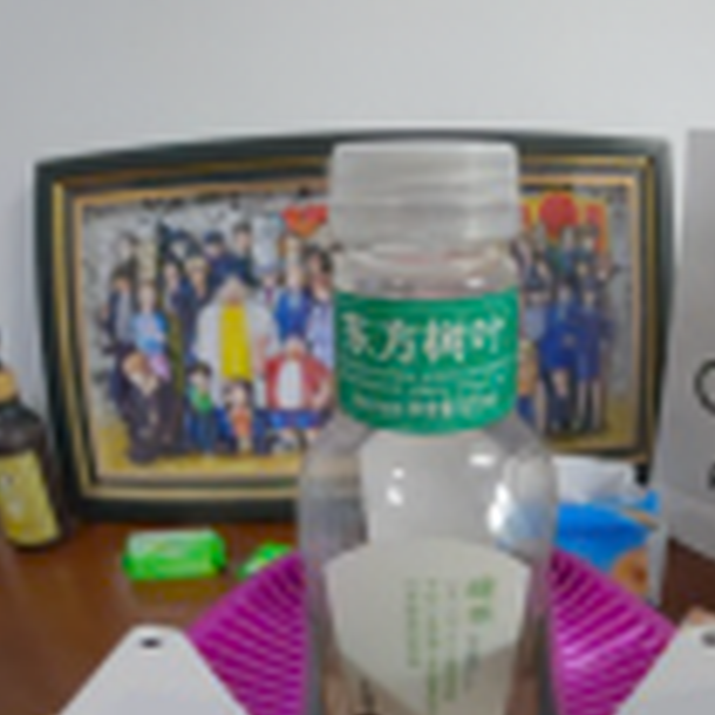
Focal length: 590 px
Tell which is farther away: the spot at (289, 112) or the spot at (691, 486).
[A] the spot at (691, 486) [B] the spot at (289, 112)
B
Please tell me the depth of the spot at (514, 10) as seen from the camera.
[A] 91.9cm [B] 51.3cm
B
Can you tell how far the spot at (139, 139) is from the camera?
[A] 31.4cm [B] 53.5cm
B
